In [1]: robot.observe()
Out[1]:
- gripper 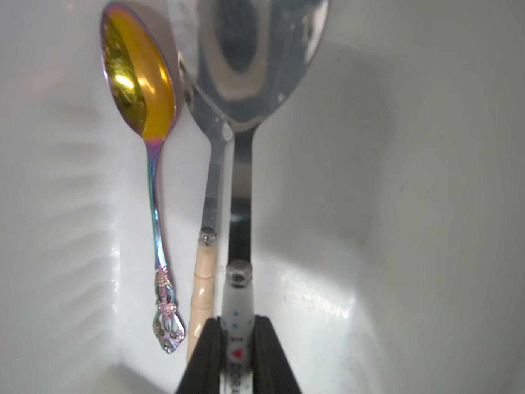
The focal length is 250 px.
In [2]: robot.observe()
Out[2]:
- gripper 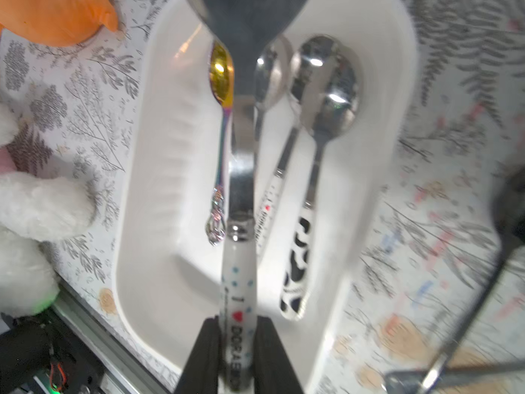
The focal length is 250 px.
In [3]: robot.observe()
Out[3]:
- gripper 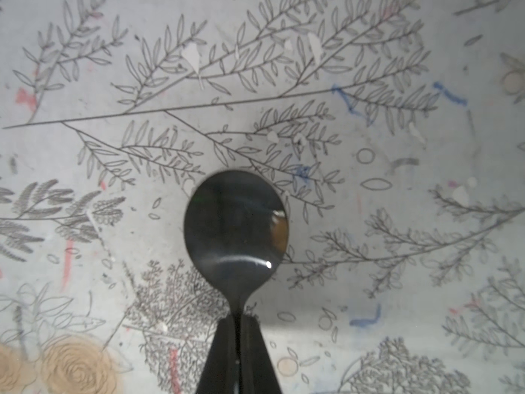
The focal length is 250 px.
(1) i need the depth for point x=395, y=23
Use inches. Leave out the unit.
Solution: 3.6
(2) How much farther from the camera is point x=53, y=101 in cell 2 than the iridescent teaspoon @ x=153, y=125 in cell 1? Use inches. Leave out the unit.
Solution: 7.1
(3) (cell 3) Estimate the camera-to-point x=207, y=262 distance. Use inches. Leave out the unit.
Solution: 3.8
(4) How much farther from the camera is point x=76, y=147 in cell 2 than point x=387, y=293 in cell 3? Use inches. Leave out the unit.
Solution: 6.8
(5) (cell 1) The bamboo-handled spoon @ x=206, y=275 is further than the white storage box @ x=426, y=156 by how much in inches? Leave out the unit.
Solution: 1.0
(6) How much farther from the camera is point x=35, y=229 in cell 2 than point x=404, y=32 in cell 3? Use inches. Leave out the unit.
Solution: 5.9
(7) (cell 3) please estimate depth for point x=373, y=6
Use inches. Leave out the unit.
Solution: 3.6
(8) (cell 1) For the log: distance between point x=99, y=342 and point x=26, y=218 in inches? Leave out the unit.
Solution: 3.3
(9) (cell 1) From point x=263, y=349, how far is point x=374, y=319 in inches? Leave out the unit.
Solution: 2.8
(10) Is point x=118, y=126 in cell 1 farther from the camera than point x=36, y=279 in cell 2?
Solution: No.
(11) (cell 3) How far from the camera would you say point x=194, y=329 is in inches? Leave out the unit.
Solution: 4.4
